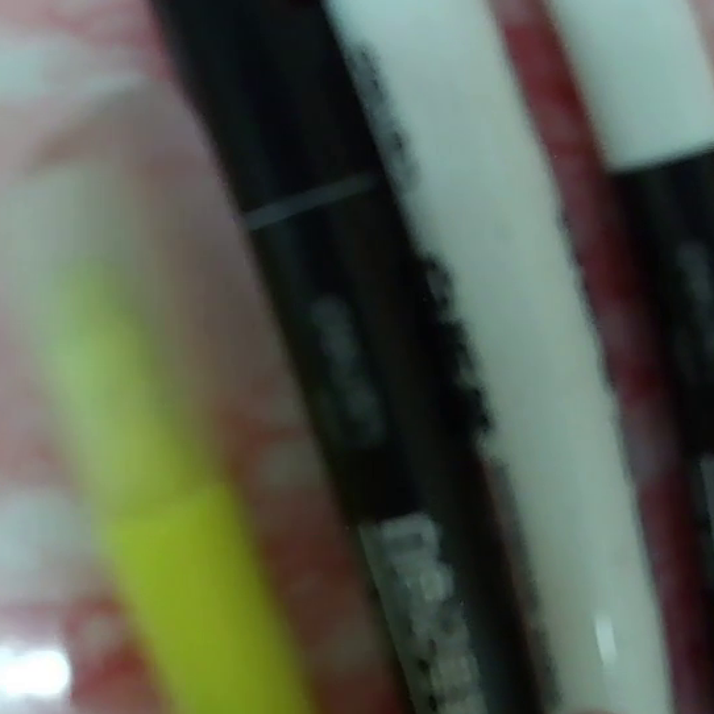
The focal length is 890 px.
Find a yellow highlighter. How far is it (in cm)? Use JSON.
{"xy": [195, 592], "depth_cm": 8.9}
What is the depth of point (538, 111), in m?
0.09
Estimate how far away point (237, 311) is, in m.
0.10
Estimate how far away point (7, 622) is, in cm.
10.6
